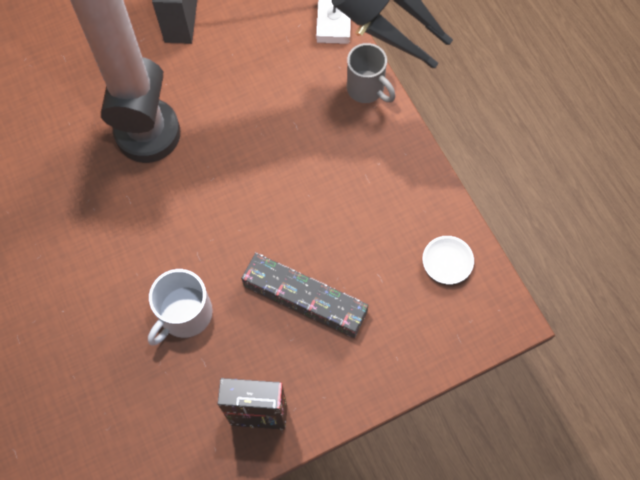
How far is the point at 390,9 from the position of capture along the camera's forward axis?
2471 millimetres

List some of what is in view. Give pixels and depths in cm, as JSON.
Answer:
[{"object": "box", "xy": [305, 295], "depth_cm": 139.0}]

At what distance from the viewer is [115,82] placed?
4.337 ft

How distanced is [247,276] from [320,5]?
0.534 metres

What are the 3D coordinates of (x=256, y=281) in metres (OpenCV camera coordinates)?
(-0.100, 0.065, 1.399)

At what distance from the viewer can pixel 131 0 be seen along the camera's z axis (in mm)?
1644

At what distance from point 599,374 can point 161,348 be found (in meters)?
1.149

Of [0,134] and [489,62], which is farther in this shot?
[489,62]

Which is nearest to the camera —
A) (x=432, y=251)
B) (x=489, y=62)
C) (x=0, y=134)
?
(x=432, y=251)

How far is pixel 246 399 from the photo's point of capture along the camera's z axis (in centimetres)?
120.0

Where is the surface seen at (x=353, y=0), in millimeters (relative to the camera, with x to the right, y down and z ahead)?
(43, -304, 1130)

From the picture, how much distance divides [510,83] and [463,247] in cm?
106.6

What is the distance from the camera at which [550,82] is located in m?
2.381

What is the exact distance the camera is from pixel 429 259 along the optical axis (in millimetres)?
1445

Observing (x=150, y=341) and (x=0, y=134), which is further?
(x=0, y=134)

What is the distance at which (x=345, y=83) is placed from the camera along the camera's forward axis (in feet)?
5.168

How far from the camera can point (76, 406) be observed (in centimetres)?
137.3

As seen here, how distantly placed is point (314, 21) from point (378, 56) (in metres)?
0.172
